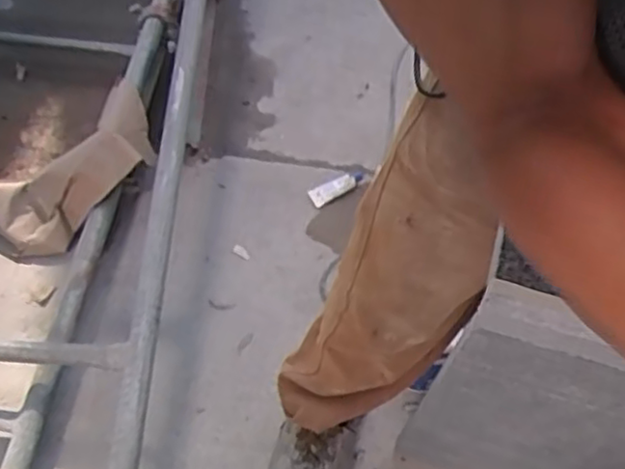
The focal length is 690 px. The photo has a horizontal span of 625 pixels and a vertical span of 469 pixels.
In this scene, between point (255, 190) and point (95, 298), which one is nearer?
point (95, 298)

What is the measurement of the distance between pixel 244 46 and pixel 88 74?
0.34 meters

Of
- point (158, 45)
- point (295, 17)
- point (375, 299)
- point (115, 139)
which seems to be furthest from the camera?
point (295, 17)

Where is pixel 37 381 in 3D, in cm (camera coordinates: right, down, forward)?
(-43.2, 23.1, 105.2)

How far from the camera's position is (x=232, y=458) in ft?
3.49

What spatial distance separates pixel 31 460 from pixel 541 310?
0.88 meters

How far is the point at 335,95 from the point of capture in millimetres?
1459

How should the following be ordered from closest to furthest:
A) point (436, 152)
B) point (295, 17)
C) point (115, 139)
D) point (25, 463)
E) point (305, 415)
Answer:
point (436, 152), point (305, 415), point (25, 463), point (115, 139), point (295, 17)

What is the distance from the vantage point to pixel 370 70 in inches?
58.32

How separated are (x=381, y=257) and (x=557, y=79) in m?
0.37

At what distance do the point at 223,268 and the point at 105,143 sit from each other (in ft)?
0.98

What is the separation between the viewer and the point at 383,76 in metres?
1.47

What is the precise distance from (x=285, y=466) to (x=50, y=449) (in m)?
0.37

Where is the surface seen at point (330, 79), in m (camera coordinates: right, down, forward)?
(0.036, -0.326, 1.480)

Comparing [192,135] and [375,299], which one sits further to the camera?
[192,135]

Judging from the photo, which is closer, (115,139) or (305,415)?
(305,415)

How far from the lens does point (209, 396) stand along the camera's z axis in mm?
1127

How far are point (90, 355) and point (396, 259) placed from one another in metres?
0.57

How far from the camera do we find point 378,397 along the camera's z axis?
0.87m

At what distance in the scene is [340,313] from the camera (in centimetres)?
78.8

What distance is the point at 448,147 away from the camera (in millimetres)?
546

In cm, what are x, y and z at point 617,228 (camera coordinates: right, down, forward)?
(12.3, -0.2, 28.7)

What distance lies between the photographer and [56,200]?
1.21 metres
